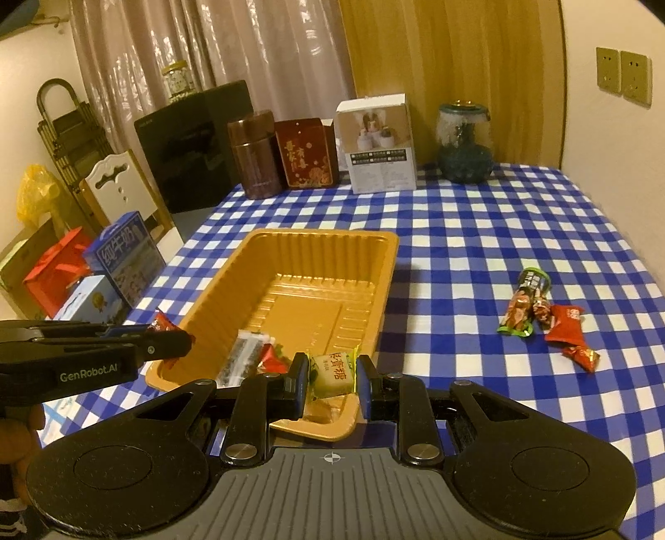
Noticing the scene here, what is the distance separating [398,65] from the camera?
0.54m

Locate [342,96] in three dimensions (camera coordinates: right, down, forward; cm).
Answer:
(5.7, -94.5, 132.4)

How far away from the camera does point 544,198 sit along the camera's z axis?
50.5 centimetres

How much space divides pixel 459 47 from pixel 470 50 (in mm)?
25

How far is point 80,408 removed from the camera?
31.6 centimetres

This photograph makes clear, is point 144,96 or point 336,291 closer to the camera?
point 336,291

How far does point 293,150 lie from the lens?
630mm

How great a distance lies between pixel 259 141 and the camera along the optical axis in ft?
2.04

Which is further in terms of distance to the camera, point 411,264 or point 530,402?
point 411,264

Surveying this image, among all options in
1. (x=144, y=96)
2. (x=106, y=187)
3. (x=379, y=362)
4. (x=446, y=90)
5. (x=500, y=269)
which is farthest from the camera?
(x=144, y=96)

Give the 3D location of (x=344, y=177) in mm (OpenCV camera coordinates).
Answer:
(33, -262, 710)

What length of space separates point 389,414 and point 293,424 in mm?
149

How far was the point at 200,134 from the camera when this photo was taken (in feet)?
2.61

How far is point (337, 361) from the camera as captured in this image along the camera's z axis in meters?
0.14

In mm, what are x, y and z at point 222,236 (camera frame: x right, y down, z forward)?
(-219, -103, 595)

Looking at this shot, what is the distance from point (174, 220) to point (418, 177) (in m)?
0.87

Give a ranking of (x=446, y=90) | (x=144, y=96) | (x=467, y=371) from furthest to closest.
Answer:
(x=144, y=96) → (x=446, y=90) → (x=467, y=371)

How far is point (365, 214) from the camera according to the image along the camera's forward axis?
564 millimetres

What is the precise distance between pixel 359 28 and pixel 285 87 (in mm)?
1024

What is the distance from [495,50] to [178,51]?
63.93 inches

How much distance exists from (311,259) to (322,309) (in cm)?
8.0

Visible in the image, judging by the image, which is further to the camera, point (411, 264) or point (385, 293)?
point (411, 264)

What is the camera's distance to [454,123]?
1.673ft
